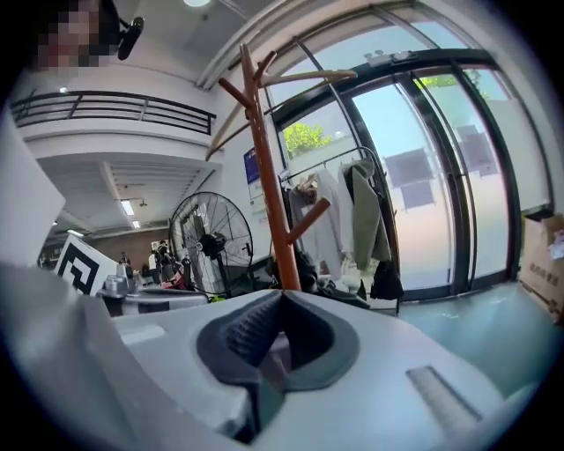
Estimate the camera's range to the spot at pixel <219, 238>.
I'd say 94.4 cm.

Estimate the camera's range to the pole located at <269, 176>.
I'd say 22.0 cm.

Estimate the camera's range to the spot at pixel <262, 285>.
I'd say 141.1 cm.

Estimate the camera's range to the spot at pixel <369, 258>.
I'd say 70.5 cm.

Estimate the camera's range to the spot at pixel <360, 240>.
I'd say 71.8 cm.

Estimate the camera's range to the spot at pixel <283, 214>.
I'd say 22.0 cm.

